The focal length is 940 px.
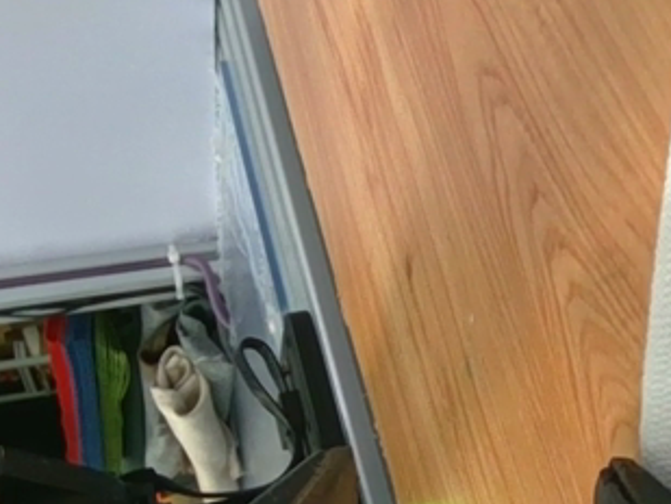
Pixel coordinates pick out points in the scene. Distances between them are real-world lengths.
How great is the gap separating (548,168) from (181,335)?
1.980 ft

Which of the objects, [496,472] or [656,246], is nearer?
[656,246]

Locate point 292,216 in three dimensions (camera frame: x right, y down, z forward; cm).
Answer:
(-1.7, -1.5, 42.0)

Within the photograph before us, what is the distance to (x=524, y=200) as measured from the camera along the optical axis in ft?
0.58

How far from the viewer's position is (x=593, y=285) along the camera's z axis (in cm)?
15.1

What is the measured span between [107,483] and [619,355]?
263 mm

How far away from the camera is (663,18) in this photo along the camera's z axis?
122mm

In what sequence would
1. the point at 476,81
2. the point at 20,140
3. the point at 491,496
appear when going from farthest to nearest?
the point at 20,140
the point at 491,496
the point at 476,81

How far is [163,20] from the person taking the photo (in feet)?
1.82

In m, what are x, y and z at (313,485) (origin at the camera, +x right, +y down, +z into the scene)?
(-0.003, 0.030, 0.122)

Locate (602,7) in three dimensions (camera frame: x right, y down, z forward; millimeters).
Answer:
(40, -36, 138)

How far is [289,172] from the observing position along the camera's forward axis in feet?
1.40

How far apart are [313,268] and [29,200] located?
0.32 m

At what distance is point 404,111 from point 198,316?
52.2cm

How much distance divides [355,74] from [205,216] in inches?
17.03

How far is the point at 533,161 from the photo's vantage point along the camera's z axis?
16.9 centimetres

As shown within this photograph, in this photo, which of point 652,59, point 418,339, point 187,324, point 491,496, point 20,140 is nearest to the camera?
point 652,59

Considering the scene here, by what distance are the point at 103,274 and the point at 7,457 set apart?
1.240ft

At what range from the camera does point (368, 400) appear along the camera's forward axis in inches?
13.38

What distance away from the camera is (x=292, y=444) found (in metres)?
0.40

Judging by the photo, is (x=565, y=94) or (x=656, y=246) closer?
(x=656, y=246)

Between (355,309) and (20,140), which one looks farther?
(20,140)

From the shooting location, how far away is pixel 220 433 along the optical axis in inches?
29.29
